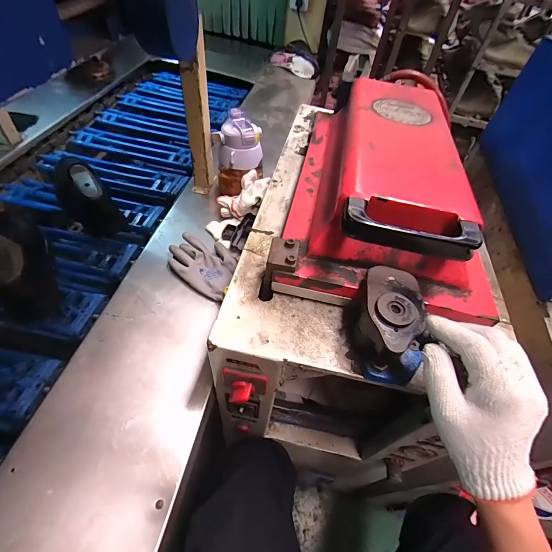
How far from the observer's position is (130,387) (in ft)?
1.522

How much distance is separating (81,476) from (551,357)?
641 millimetres

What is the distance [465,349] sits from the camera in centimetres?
26.0

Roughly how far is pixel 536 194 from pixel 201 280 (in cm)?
61.6

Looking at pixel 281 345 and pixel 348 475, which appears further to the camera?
pixel 348 475

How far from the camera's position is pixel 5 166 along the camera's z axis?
2.637 ft

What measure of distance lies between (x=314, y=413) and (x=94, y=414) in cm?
39.0

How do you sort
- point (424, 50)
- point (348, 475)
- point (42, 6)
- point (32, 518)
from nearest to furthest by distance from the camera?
1. point (42, 6)
2. point (32, 518)
3. point (348, 475)
4. point (424, 50)

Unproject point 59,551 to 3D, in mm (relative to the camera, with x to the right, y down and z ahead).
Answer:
(-247, 316, 341)

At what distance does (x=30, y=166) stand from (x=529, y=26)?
283.5 centimetres

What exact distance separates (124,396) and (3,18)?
43.8cm

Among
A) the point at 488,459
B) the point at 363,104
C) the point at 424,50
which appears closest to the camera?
the point at 488,459

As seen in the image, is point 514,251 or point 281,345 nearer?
point 281,345

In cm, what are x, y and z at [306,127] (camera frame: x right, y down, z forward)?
(7.6, -35.6, 76.0)

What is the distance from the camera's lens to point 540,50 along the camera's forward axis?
24.90 inches

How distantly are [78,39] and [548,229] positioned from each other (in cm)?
69.6

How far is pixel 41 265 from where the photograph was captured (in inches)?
22.83

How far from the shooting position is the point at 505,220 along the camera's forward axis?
606mm

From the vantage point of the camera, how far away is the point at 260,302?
0.404 metres

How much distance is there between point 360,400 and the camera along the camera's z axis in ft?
2.110

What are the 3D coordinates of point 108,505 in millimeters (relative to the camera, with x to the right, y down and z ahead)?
(-208, 287, 372)

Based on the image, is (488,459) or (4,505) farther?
(4,505)

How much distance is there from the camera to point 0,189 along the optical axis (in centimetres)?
76.5
